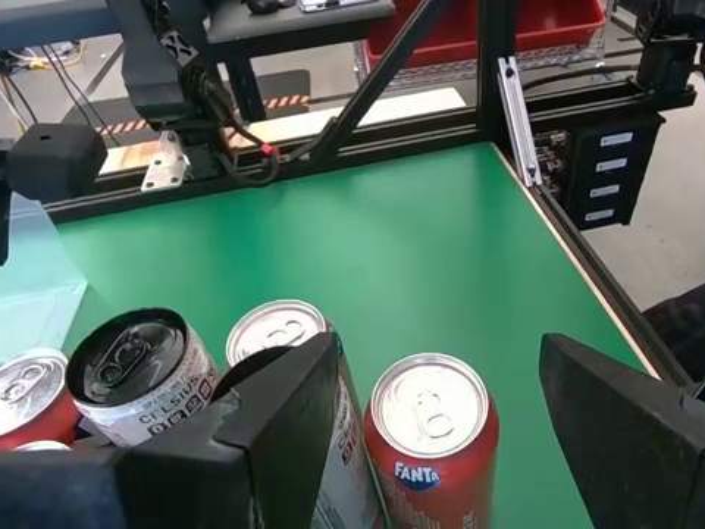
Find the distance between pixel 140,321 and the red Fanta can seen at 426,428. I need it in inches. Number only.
5.7
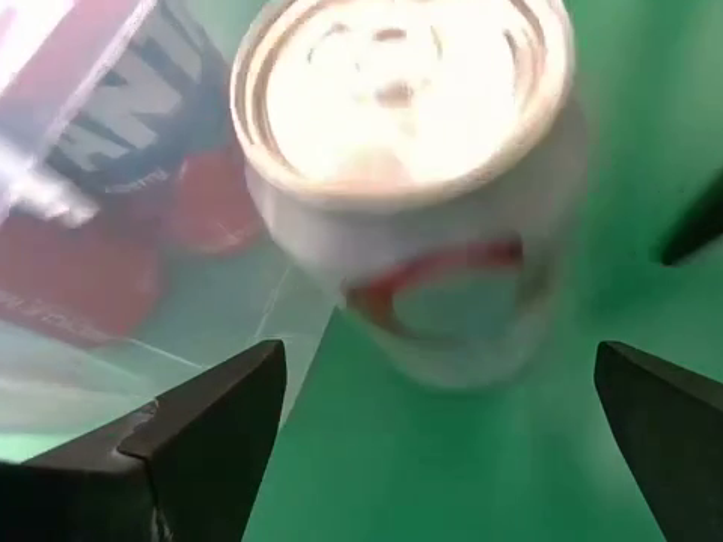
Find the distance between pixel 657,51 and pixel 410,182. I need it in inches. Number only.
7.8
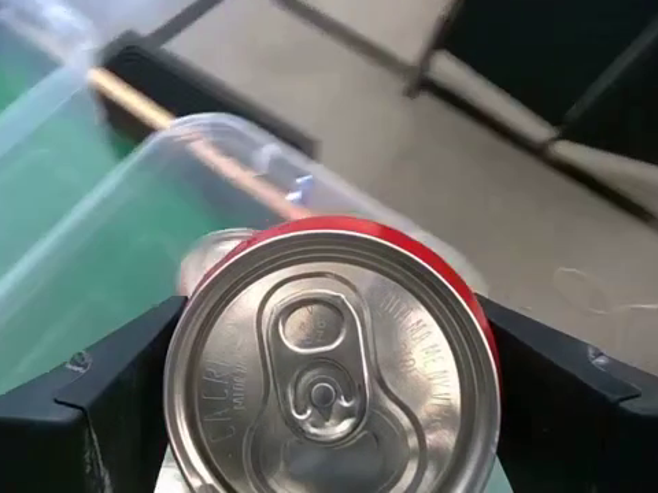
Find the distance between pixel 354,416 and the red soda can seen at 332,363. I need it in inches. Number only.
0.4
